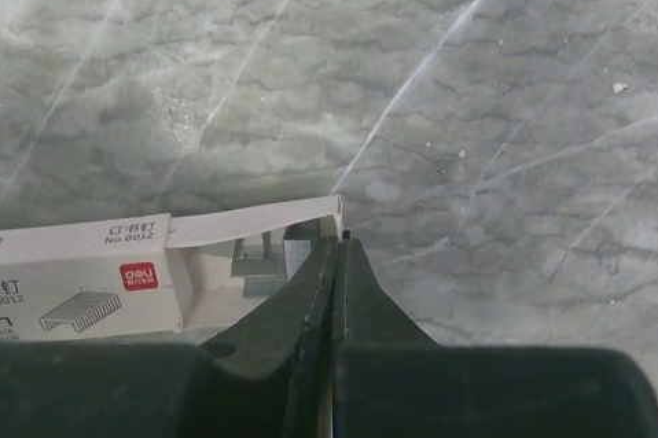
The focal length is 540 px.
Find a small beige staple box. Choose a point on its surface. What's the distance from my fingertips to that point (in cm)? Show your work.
Where the fingertips would meet: at (339, 249), depth: about 14.9 cm
Small beige staple box: at (154, 273), depth: about 14.0 cm
Ahead = object depth - fingertip depth = 14.0 - 14.9 = -0.9 cm
Right of the fingertips: about -4.8 cm
Down from the fingertips: about 0.5 cm
Total distance = sqrt(ahead^2 + right^2 + down^2) = sqrt((-0.9)^2 + (-4.8)^2 + 0.5^2) = 4.9 cm
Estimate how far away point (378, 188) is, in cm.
15.9
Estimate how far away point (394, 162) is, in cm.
15.7
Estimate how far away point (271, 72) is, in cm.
14.5
